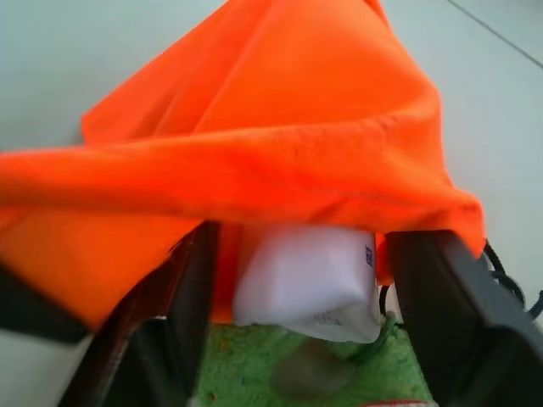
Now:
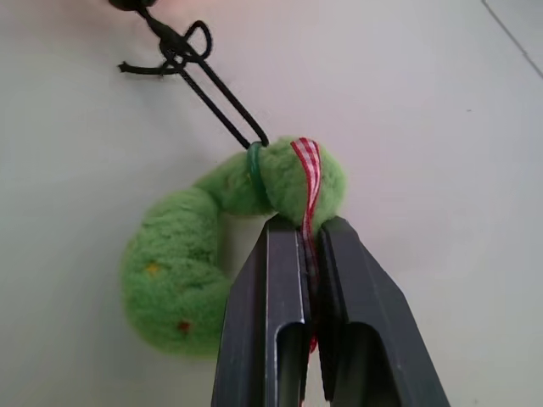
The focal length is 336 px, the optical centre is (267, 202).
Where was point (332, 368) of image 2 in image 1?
on the gripper
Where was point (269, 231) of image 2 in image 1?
on the gripper
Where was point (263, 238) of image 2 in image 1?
on the gripper
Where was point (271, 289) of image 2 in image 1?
on the gripper
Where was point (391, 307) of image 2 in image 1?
on the gripper
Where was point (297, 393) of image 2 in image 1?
on the gripper
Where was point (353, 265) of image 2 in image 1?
on the gripper
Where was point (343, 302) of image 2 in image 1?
on the gripper
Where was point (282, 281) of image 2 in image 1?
on the gripper
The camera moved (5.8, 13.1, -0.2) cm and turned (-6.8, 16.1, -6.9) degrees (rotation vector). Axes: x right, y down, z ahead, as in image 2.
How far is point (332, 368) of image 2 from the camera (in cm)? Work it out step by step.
Same point in image 1: it moves with the camera, so can't triangulate
Depth ≈ 6.5 cm
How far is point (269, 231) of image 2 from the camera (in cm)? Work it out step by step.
Same point in image 1: it moves with the camera, so can't triangulate
Depth ≈ 8.5 cm
